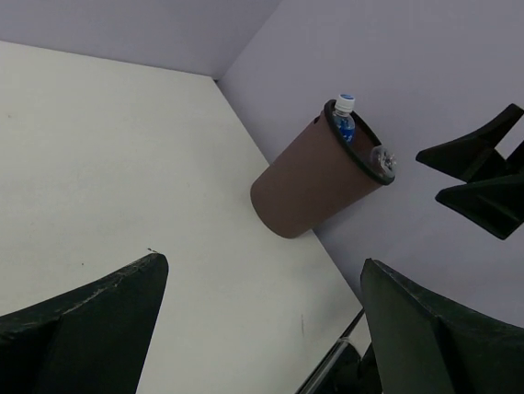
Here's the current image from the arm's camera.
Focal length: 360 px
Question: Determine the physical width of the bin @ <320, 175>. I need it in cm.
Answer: around 16.0 centimetres

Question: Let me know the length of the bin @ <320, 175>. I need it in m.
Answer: around 0.295 metres

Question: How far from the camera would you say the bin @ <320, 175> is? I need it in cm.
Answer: around 65.2 centimetres

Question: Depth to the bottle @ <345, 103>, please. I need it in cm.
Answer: around 62.2 centimetres

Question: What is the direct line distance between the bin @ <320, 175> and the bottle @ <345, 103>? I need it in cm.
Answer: around 13.0 centimetres

